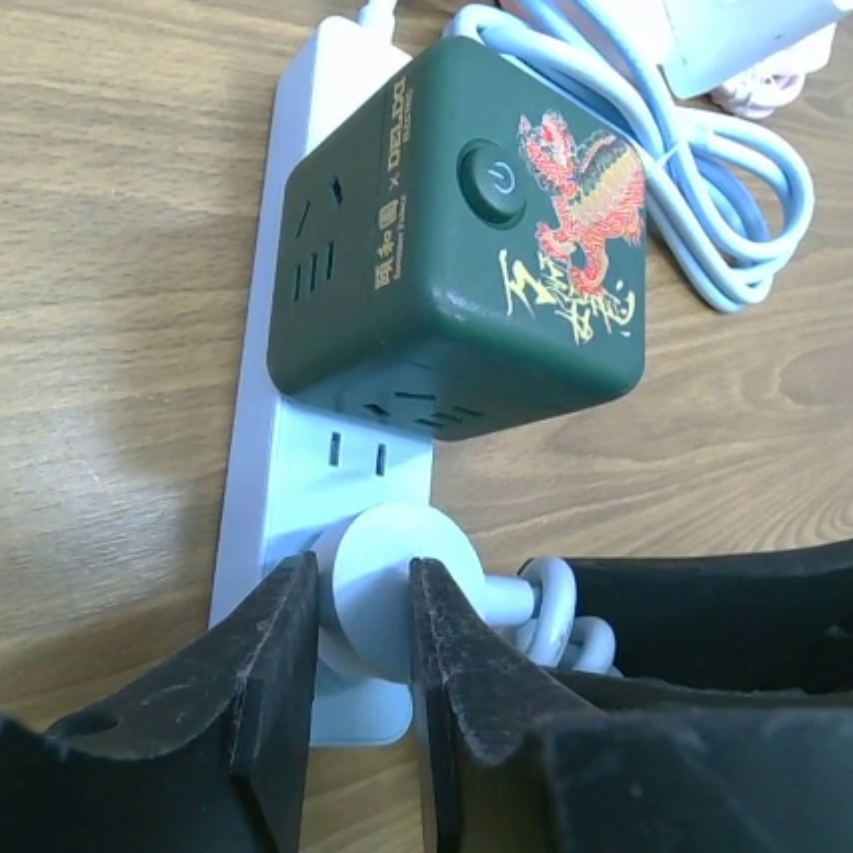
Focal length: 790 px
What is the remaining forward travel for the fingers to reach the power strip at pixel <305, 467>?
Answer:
Roughly 1.3 inches.
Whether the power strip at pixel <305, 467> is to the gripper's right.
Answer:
Nope.
